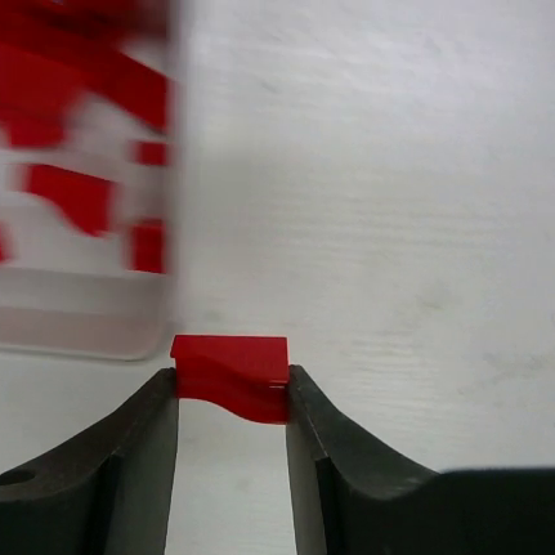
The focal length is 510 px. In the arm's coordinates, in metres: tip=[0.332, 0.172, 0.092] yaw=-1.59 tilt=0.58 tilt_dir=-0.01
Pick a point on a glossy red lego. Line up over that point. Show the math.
Glossy red lego: pixel (238, 374)
Spot straight below the gripper: (233, 378)
Offset right in the image ≈ 0.002 m
Offset up in the image ≈ 0.005 m
Image right, in the arm's axes = (cos(yaw), sin(yaw)) = (cos(-1.59), sin(-1.59)) = (-0.019, -1.000)
Image up, in the arm's axes = (-sin(yaw), cos(yaw)) = (1.000, -0.019)
Move = offset right * image right + offset up * image up = 0.002 * (-0.019, -1.000) + 0.005 * (1.000, -0.019) = (0.005, -0.002) m
Target = tip + move = (0.332, 0.172) + (0.005, -0.002) = (0.337, 0.170) m
Length of the move = sqrt(0.005^2 + (-0.002)^2) = 0.005 m
Already lined up (within 0.02 m)? 0.005 < 0.02, so yes
